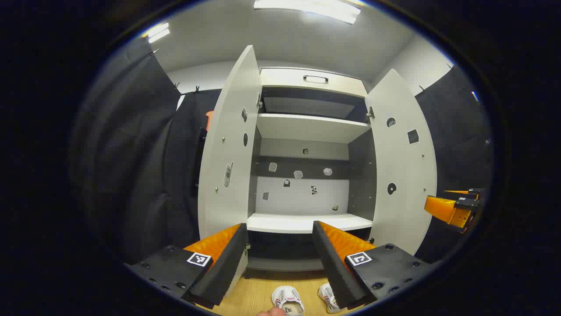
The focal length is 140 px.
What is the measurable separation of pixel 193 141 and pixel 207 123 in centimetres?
19.1

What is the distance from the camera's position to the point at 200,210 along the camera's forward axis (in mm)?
168

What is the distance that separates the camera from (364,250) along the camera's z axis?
0.068 metres

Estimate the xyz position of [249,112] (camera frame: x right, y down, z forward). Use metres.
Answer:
(-0.090, -0.162, 0.387)

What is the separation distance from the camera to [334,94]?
0.528m

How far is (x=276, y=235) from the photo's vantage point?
648 mm

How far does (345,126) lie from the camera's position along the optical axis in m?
0.517

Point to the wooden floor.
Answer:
(254,298)

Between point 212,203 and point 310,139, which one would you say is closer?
point 212,203

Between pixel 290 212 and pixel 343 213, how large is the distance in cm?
29.2

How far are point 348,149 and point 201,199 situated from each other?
0.745 m

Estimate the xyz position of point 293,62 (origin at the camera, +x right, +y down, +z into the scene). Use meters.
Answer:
(0.210, -1.656, 1.610)

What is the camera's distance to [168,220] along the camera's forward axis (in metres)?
0.675

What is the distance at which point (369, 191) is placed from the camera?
0.477 m

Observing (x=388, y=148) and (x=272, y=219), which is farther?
(x=272, y=219)

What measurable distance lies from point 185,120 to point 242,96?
0.930 m

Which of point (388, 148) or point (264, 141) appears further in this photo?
point (264, 141)

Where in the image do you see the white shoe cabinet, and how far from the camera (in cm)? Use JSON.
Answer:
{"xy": [307, 221], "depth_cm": 51.3}

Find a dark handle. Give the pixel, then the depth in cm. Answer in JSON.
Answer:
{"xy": [316, 77], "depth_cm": 51.5}

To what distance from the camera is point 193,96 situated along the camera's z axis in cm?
102.1
